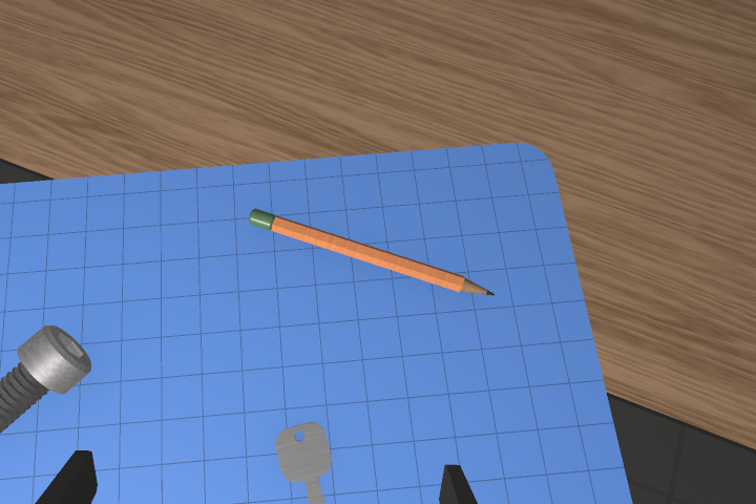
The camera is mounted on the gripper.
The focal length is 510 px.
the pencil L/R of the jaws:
right
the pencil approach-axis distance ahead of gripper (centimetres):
9.8
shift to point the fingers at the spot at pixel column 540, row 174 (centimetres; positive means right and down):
11.2, -4.8
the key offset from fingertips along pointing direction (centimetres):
4.9
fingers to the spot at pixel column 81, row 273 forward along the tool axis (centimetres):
9.7
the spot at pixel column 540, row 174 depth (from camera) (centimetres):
23.3
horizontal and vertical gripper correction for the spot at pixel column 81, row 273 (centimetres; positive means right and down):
-9.0, -1.2
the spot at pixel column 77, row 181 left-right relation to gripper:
left
